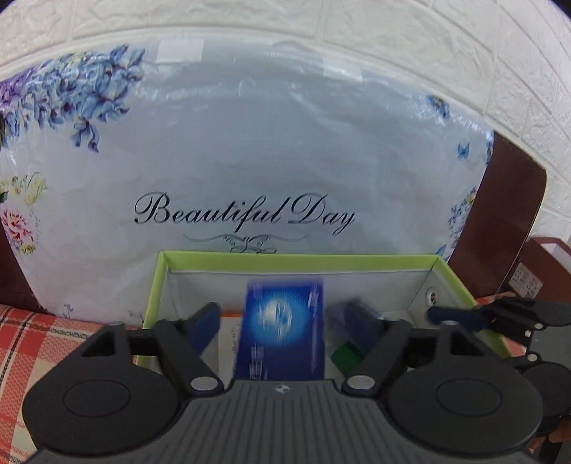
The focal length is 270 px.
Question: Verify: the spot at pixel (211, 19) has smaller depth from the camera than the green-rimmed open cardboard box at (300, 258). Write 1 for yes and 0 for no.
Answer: 1

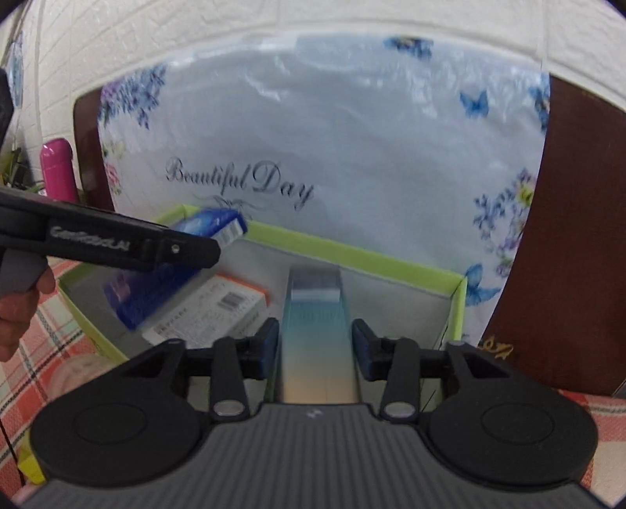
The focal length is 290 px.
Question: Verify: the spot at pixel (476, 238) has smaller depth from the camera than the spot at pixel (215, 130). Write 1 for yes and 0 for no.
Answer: 1

